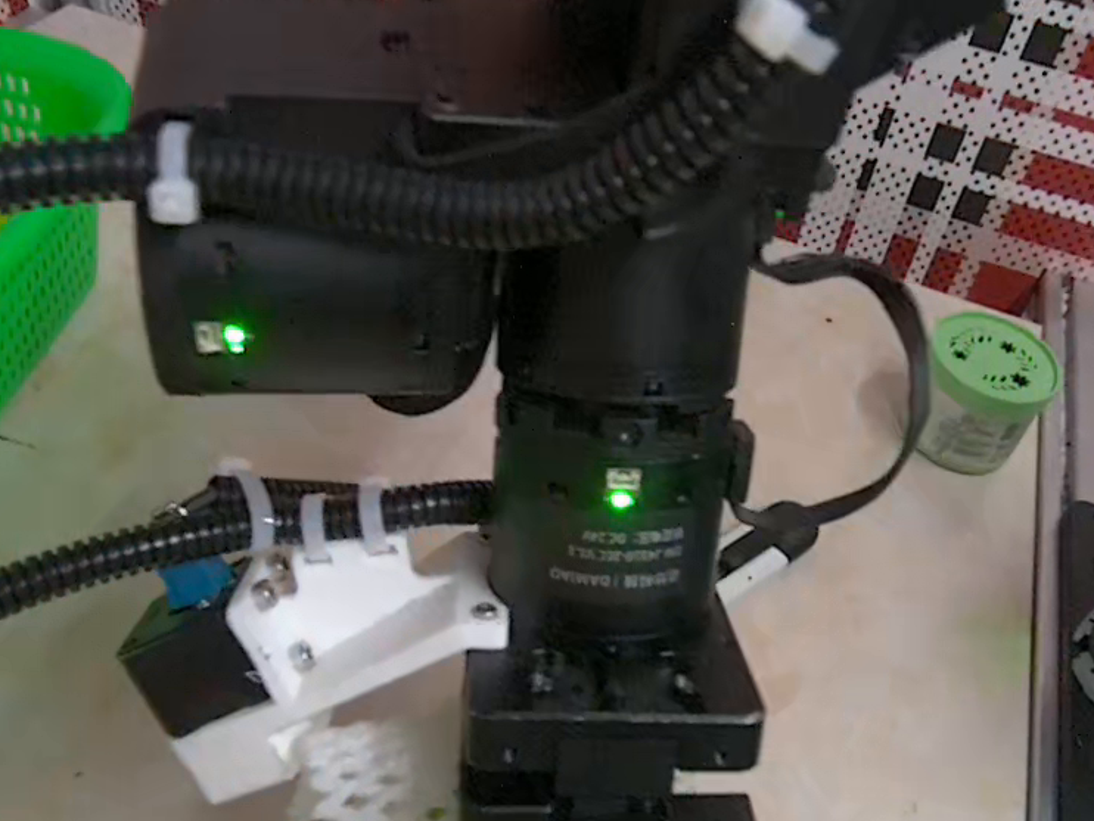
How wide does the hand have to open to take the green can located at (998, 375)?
0.057 metres
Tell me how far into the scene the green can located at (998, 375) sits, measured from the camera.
0.502 metres
